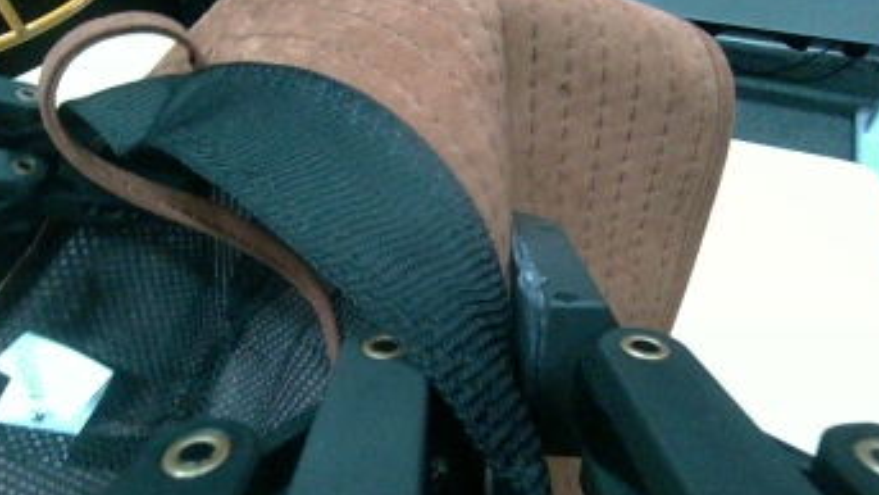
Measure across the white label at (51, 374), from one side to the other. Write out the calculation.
True size ≈ 2.1 cm
Opposite edges: (42, 428), (56, 345)
Size in pixels = √((56 − 42)² + (428 − 345)²) = 84 px
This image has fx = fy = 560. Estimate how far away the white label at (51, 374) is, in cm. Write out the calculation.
Distance = focal length × true size ÷ size in pixels = 560 × 2.1 ÷ 84 = 14.0 cm
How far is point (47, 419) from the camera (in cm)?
13.9
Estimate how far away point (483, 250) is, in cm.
8.4
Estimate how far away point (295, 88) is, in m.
0.098
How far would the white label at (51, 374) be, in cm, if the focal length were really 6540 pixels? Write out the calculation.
Distance = focal length × true size ÷ size in pixels = 6540 × 2.1 ÷ 84 = 163.5 cm
